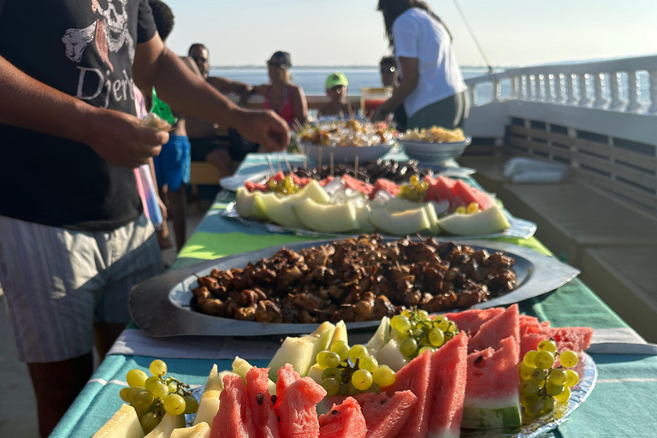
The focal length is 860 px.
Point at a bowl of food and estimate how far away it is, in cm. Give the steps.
Position in the image: (346, 140)
Edge pixels: (298, 142), (395, 139)
Size in the image = √((395 - 298)² + (142 - 139)²) = 97 px
Actual size ≈ 27.5 cm
Depth = focal length · actual size / size in the image = 860 · 27.5 / 97 = 243.8 cm
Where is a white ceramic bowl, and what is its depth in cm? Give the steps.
Position in the image: (346, 152)
Edge pixels: (299, 149), (393, 146)
Size in the image = √((393 - 299)² + (149 - 146)²) = 94 px
Actual size ≈ 26.0 cm
Depth = focal length · actual size / size in the image = 860 · 26.0 / 94 = 237.9 cm
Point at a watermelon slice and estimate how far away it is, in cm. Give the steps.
Position in the image: (493, 388)
Edge pixels: (486, 428), (503, 339)
Size in the image = √((503 - 486)² + (428 - 339)²) = 91 px
Actual size ≈ 10.0 cm
Depth = focal length · actual size / size in the image = 860 · 10.0 / 91 = 94.5 cm
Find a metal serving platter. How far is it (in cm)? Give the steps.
Position in the image: (185, 321)
Edge pixels: (130, 310), (575, 269)
Size in the image = √((575 - 130)² + (310 - 269)²) = 447 px
Actual size ≈ 63.6 cm
Depth = focal length · actual size / size in the image = 860 · 63.6 / 447 = 122.4 cm
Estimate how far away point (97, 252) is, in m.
1.453
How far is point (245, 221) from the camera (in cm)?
174.4
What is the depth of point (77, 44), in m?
1.365
